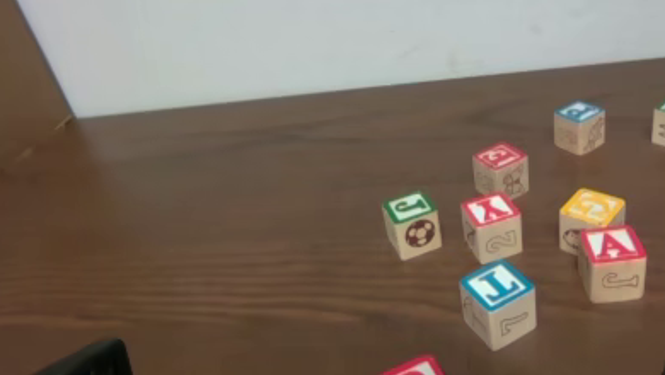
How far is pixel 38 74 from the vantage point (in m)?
0.720

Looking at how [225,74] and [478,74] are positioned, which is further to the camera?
[225,74]

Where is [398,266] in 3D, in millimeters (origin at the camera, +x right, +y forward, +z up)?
(44, 367, -52)

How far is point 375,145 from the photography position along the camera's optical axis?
0.514 meters

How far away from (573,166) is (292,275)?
0.230m

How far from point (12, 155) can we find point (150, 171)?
0.218 m

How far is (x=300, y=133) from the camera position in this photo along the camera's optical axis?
57.1 centimetres

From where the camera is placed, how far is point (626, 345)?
0.897ft

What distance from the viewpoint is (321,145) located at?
1.766ft

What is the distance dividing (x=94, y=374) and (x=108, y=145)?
611 mm

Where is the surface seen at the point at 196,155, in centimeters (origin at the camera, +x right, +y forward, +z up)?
(-13.6, 58.2, 3.3)

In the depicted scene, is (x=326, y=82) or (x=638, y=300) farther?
(x=326, y=82)

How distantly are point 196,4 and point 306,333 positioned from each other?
1.434 ft

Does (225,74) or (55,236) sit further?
(225,74)

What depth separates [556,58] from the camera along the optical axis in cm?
56.6

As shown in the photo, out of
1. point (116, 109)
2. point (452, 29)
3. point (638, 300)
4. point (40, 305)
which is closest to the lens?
point (638, 300)

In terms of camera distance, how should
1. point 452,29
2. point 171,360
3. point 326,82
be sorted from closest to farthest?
1. point 171,360
2. point 452,29
3. point 326,82

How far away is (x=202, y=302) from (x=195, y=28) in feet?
1.236

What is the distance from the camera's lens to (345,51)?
2.035 ft

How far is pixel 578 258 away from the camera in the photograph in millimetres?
313

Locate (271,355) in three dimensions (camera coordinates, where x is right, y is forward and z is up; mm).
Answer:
(-34, 330, -97)

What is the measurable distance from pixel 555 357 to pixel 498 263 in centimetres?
5.7

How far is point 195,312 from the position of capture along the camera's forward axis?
1.238 ft
